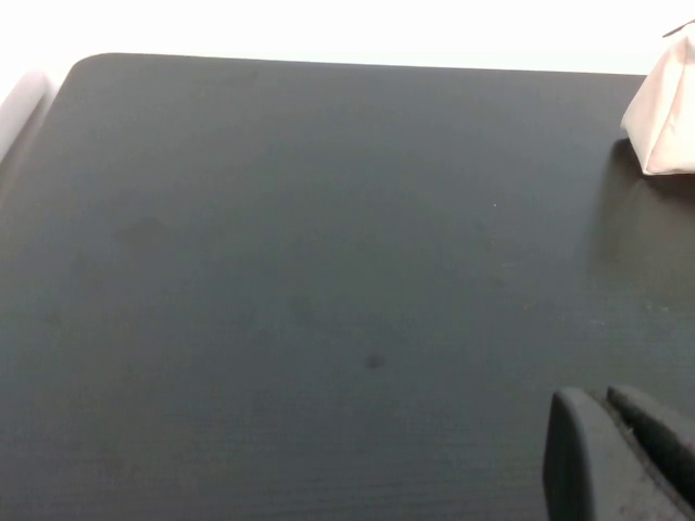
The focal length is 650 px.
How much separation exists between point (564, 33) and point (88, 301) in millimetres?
488

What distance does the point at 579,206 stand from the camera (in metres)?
0.425

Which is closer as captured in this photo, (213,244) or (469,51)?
(213,244)

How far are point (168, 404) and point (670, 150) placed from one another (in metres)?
0.373

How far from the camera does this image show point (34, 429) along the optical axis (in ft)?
0.891

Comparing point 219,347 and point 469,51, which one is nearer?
point 219,347

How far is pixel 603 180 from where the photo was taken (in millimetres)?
451

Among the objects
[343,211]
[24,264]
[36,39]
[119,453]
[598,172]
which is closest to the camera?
[119,453]

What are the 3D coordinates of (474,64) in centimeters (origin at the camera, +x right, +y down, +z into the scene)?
(11.9, -18.8, 60.3)

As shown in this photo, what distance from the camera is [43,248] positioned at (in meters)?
0.358

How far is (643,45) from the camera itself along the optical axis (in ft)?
2.015

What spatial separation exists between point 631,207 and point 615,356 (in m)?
0.143

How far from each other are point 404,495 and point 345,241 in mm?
162

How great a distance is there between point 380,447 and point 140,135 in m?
0.292

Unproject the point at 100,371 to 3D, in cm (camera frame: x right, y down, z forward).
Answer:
(-10.9, 4.6, 29.6)

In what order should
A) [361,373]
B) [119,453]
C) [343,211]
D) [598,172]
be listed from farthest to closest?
[598,172]
[343,211]
[361,373]
[119,453]

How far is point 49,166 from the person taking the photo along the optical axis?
420mm

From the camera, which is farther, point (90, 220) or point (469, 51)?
point (469, 51)

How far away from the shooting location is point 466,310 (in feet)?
1.124

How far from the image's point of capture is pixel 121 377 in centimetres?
29.4

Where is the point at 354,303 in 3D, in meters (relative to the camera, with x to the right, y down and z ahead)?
(0.006, 0.018, 0.341)

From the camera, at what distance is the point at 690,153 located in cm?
45.1

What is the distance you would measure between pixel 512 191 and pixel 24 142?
334mm
